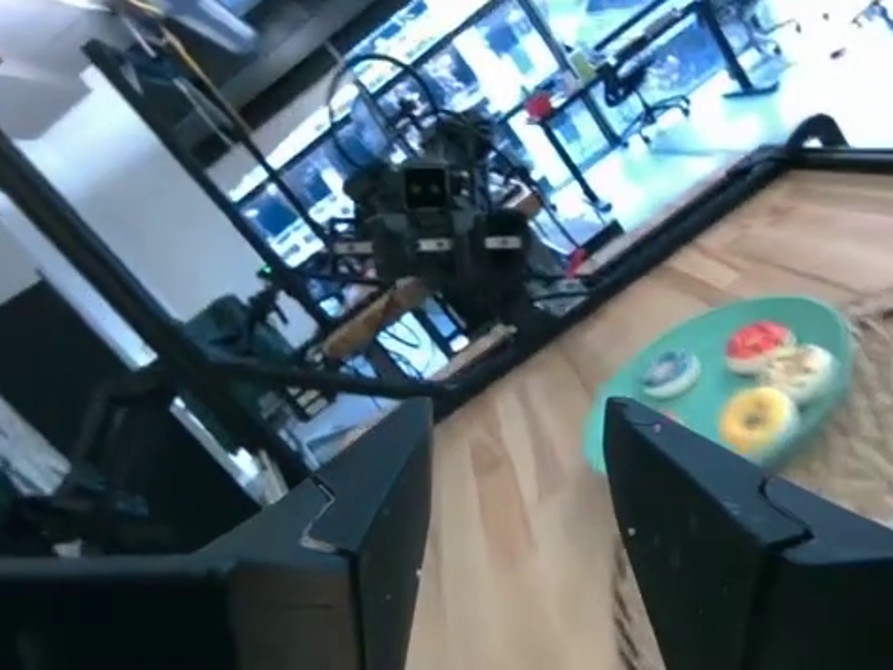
Is the tiny donut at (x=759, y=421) more than 3 cm in width? Reply YES or NO. Answer: YES.
To move the tiny donut at (x=759, y=421) onto the spot where the teal plate at (x=818, y=326) is, which way and how far in camera left/right, up/down and forward/back? Answer in centimeters. Use signs: + is right and up and forward. Answer: (6.6, 5.8, 5.1)
